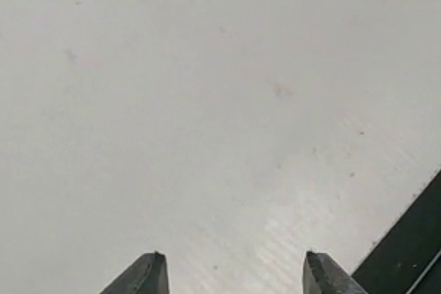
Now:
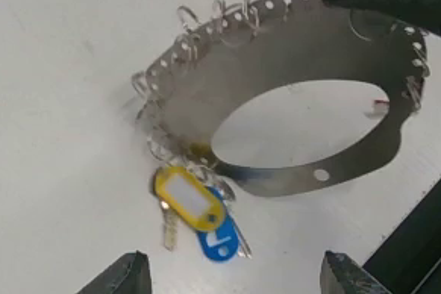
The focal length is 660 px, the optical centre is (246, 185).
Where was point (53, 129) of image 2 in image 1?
[37, 142]
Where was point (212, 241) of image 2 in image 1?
moved
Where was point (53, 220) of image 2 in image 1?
[40, 236]
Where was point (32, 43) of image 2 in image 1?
[13, 53]
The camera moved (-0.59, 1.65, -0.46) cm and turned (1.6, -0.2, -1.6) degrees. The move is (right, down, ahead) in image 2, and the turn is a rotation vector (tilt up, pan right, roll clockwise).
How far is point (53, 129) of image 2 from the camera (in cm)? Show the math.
In image 1: (37, 142)
Lens distortion: small
Without the rotation = (37, 142) rotated by (-1.6, 0.2, 1.6) degrees = (41, 155)
Disparity in y = 155 - 129 = 26 px
Pixels from centre = 155 - 185 = -30 px
Depth = (focal length · move down - pixels from centre · move ahead) / disparity = (660 · 1.65 - (-30) · (-0.46)) / 26 = (1089 - 13.8) / 26 = 1075.2 / 26 = 41.4 cm
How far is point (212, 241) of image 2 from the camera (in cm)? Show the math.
In image 1: it moved, so can't triangulate
Depth ≈ 39.8 cm
